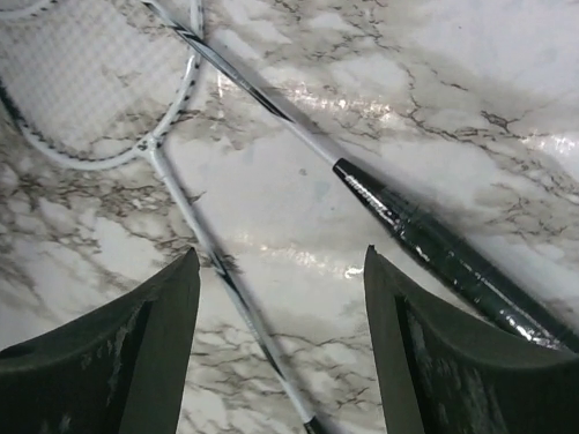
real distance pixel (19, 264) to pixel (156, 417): 35 cm
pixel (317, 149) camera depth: 26 cm
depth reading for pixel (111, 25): 30 cm
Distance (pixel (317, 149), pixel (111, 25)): 17 cm
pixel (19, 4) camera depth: 33 cm
